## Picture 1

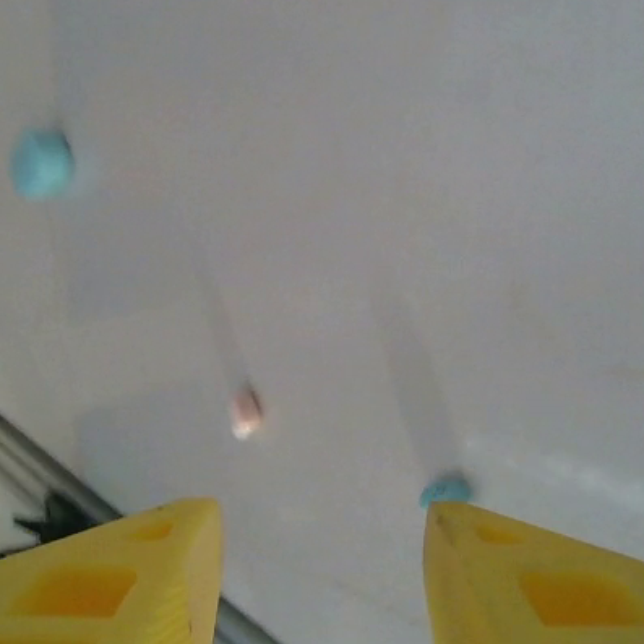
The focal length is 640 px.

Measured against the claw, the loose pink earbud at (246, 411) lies left.
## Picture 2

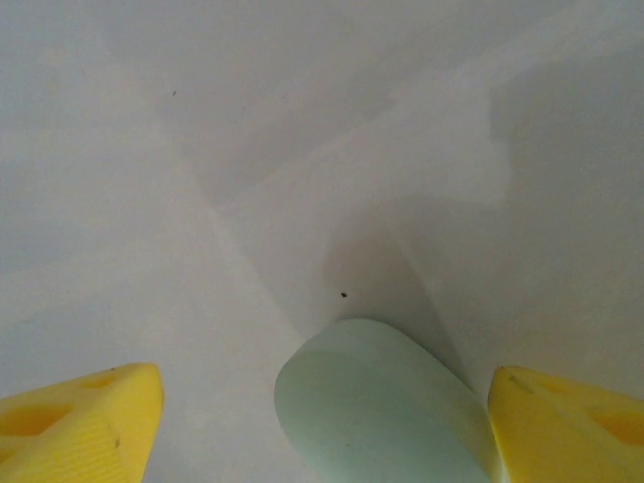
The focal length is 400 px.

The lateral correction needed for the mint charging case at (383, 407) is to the right.
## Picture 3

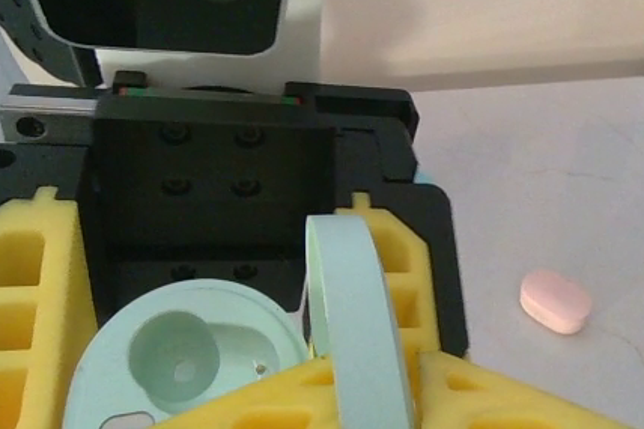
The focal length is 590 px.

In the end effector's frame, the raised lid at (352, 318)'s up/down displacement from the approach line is 24 mm up.
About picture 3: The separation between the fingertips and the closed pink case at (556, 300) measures 417 mm.
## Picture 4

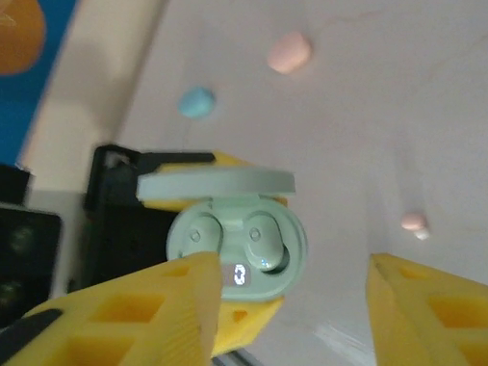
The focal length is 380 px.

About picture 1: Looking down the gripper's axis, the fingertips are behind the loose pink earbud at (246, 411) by 218 mm.
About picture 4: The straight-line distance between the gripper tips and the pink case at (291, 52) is 403 mm.
